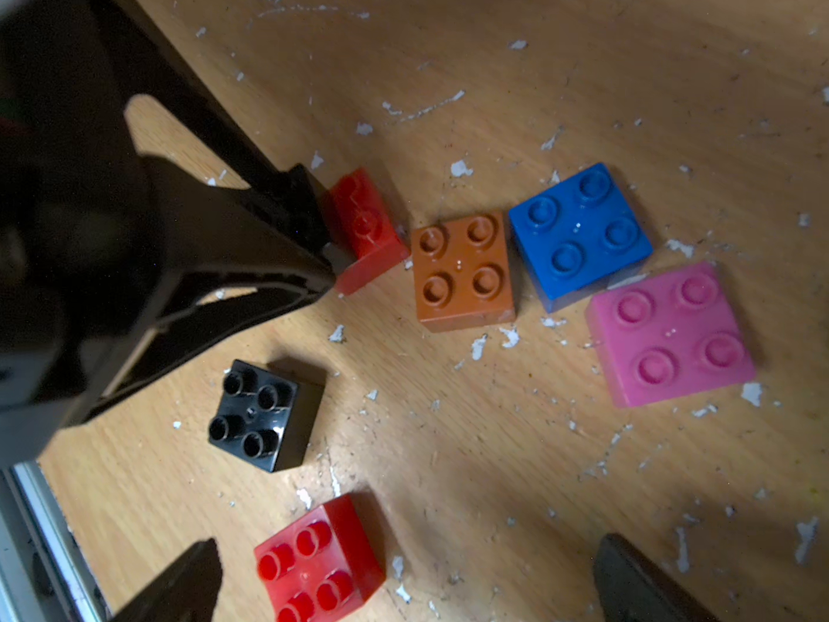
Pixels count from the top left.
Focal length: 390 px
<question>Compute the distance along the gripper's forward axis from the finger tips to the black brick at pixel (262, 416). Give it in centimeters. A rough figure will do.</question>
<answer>5 centimeters</answer>
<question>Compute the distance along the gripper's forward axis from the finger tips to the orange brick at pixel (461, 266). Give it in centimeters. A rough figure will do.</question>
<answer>6 centimeters</answer>
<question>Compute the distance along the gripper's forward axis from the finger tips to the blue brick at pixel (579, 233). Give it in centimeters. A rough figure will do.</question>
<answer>6 centimeters</answer>
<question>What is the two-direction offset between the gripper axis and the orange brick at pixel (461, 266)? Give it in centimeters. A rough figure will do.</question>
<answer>right by 2 centimeters, up by 5 centimeters</answer>
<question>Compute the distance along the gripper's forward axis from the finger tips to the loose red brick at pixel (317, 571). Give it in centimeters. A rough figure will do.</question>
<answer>2 centimeters</answer>
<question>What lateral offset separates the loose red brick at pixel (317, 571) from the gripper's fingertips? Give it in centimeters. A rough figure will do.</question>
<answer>left by 3 centimeters</answer>
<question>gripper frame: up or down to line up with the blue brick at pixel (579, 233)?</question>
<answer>up</answer>
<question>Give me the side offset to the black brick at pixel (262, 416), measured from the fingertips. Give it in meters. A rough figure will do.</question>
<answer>left by 0.05 meters</answer>
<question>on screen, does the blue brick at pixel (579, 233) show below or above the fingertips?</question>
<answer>above</answer>
